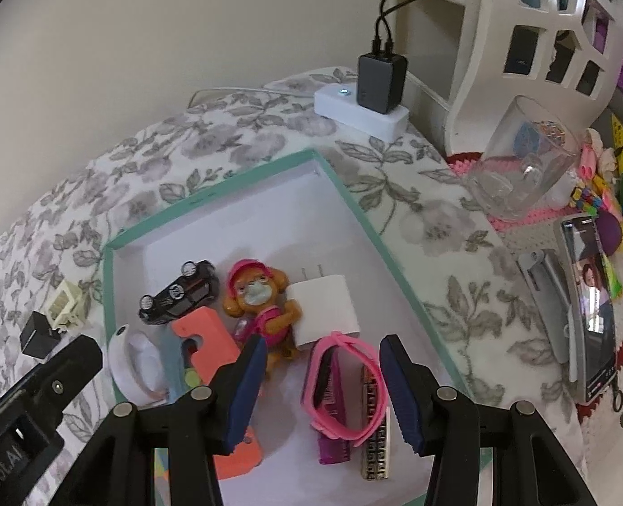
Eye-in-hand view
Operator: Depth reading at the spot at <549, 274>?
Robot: 19.1cm
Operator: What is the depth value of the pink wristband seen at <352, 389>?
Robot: 17.1cm
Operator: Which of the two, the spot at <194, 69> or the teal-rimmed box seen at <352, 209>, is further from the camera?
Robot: The spot at <194, 69>
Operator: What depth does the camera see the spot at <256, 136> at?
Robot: 31.8cm
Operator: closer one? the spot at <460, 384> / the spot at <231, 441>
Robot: The spot at <231, 441>
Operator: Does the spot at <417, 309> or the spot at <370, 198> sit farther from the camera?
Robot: The spot at <370, 198>
